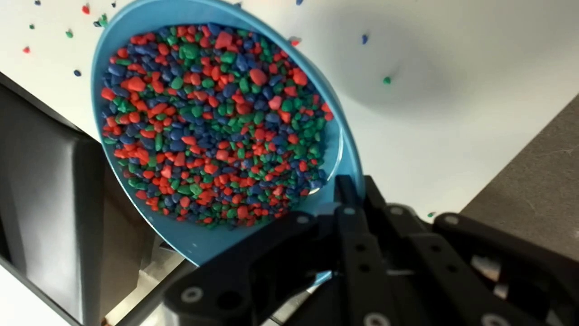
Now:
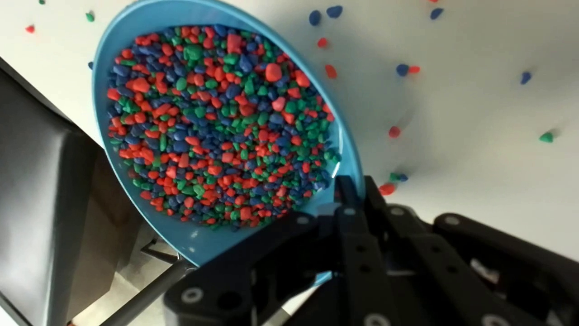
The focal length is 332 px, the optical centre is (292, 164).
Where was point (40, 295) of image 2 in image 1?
[74, 294]
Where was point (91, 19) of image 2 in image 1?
[70, 36]
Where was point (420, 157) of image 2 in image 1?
hidden
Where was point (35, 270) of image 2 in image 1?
[65, 271]
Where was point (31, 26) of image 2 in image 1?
[27, 47]
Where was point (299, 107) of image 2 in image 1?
moved
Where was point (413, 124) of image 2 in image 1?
hidden
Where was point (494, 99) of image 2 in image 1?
[354, 58]
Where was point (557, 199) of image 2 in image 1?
[411, 127]
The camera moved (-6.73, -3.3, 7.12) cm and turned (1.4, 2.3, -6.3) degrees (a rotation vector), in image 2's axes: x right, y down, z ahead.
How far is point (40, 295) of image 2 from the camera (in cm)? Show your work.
Match in image 1: (74, 294)
Lens distortion: small
Corrected for the turn = (74, 294) rotated by (-1.4, -2.3, 6.3) degrees = (38, 281)
Disparity in y = 281 - 295 = -14 px
Pixels from centre = 281 - 164 = 117 px
Depth = (focal length * move down - pixels from centre * move ahead) / disparity = (332 * (-3.3) - 117 * 7.12) / (-14) = (-1095.6 - 833.04) / (-14) = -1928.64 / (-14) = 137.8 cm
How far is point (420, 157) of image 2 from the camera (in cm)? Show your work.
Match in image 1: hidden, so can't triangulate
Depth by eye ~ 21.3 cm
